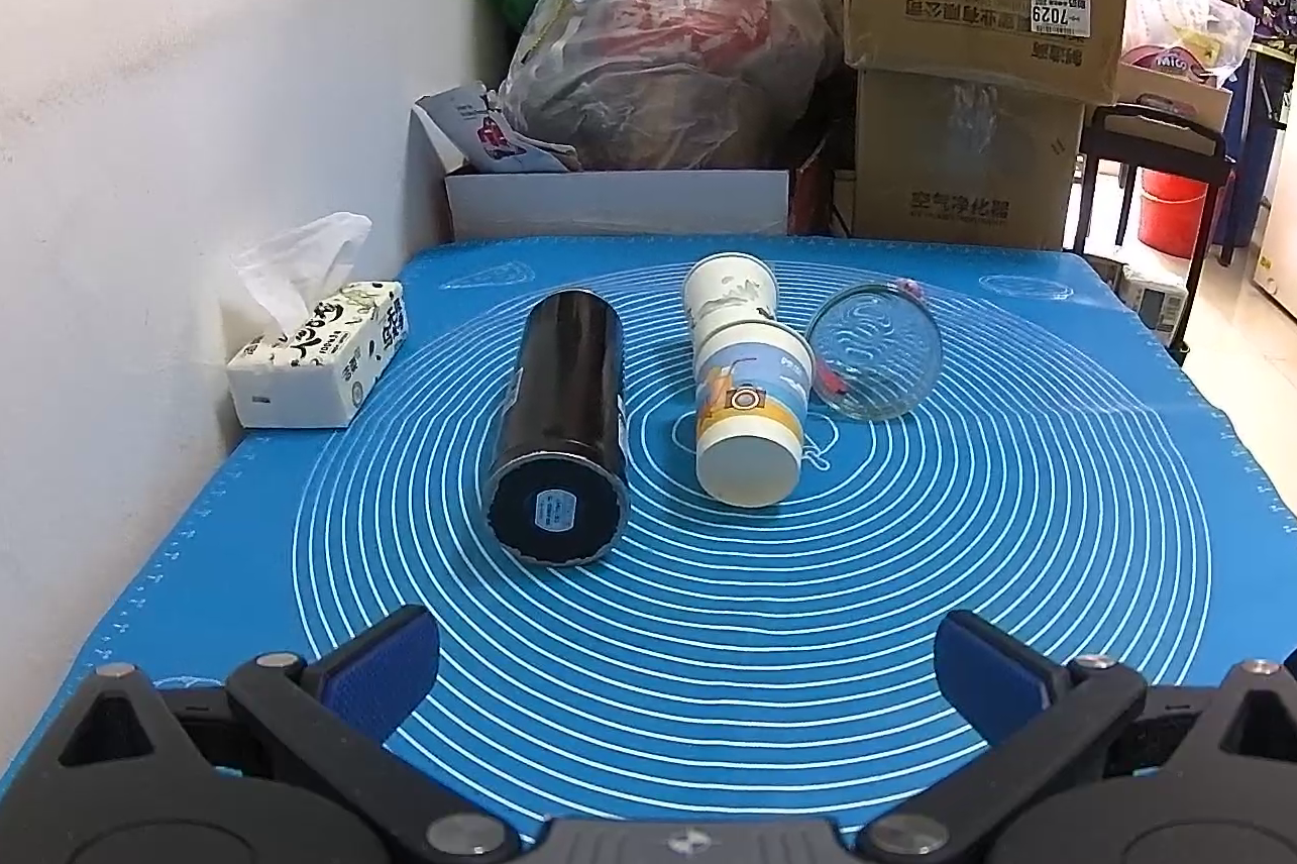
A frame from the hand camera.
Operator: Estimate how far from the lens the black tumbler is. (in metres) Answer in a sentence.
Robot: The depth is 0.338 m.
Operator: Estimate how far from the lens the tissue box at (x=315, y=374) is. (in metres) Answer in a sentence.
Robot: The depth is 0.441 m.
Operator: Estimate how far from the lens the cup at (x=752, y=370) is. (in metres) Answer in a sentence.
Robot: The depth is 0.394 m.
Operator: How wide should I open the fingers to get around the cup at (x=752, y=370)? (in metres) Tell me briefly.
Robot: Around 0.056 m across.
